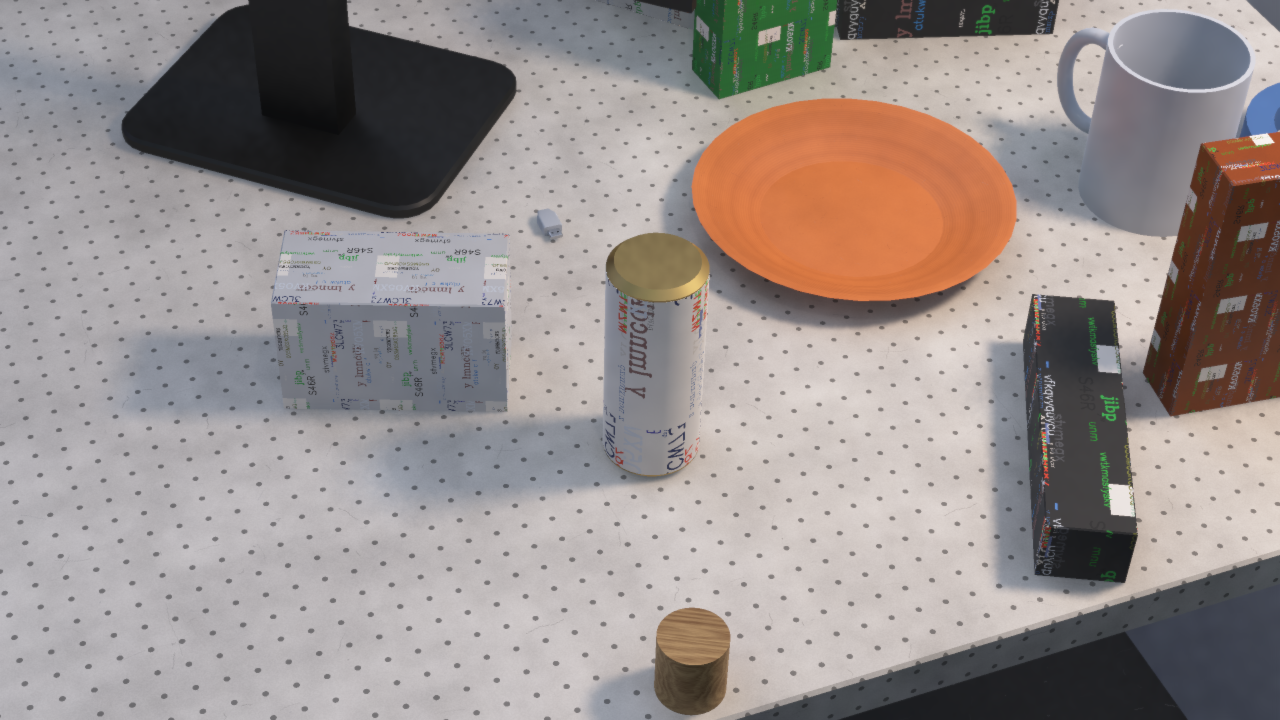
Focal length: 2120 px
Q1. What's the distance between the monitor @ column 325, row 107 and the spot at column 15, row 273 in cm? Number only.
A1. 21.9

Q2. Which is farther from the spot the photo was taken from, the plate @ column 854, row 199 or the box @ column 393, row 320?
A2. plate

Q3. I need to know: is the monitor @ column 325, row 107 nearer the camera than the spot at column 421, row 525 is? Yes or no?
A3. No.

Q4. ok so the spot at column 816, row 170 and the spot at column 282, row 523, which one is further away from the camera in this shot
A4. spot at column 816, row 170

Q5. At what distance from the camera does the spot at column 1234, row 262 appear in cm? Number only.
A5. 112.1

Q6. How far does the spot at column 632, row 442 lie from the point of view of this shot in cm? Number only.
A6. 113.0

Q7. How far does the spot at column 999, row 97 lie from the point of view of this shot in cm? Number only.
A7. 141.6

